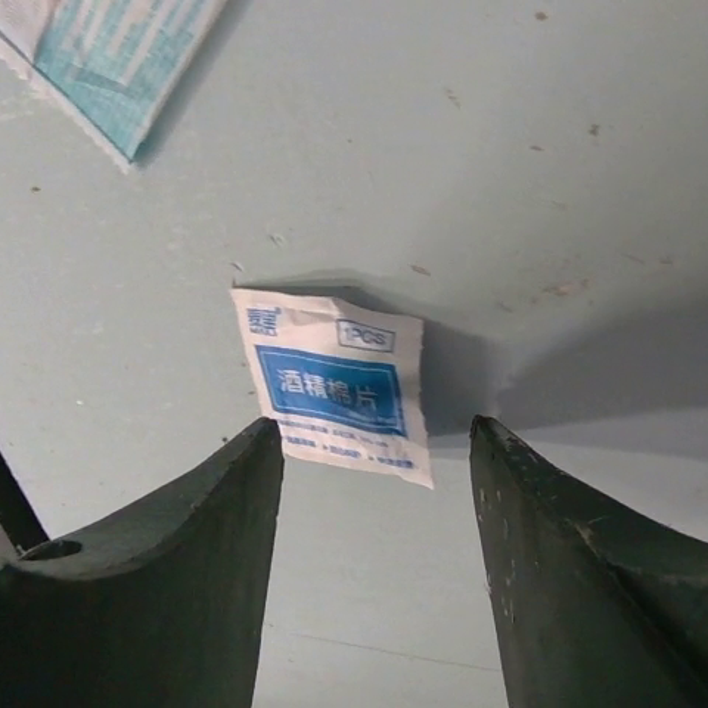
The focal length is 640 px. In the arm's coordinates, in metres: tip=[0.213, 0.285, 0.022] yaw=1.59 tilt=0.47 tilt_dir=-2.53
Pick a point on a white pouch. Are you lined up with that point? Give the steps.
White pouch: at (331, 350)
Where the gripper would land: (385, 408)
Offset right in the image ≈ -0.014 m
Offset up in the image ≈ 0.014 m
Image right, in the arm's axes = (cos(yaw), sin(yaw)) = (cos(1.59), sin(1.59)) = (-0.019, 1.000)
Image up, in the arm's axes = (-sin(yaw), cos(yaw)) = (-1.000, -0.019)
Move = offset right × image right + offset up × image up = -0.014 × (-0.019, 1.000) + 0.014 × (-1.000, -0.019) = (-0.014, -0.014) m
New position = tip + move = (0.213, 0.285) + (-0.014, -0.014) = (0.199, 0.271) m
Length of the move = √((-0.014)² + (-0.014)²) = 0.01980 m
Lined up (within 0.02 m)? 0.01980 < 0.02, so yes
